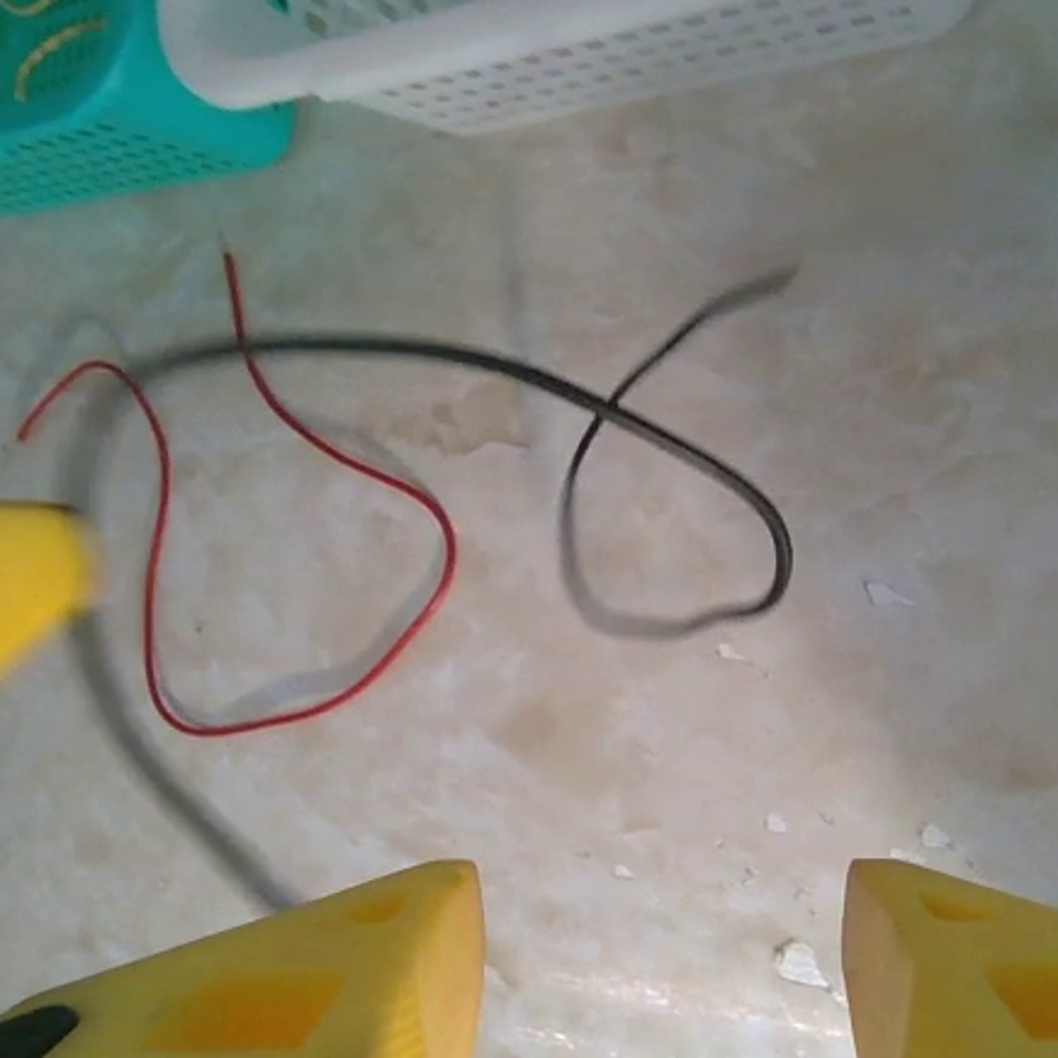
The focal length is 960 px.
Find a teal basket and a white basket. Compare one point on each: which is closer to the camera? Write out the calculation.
Teal basket: pixel (10, 113), depth ≈ 30.8 cm
White basket: pixel (431, 40), depth ≈ 24.5 cm
Compare the depths: 24.5 < 30.8
Closer: white basket
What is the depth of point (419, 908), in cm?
7.9
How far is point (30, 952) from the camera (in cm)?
41.6
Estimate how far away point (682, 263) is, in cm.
32.8
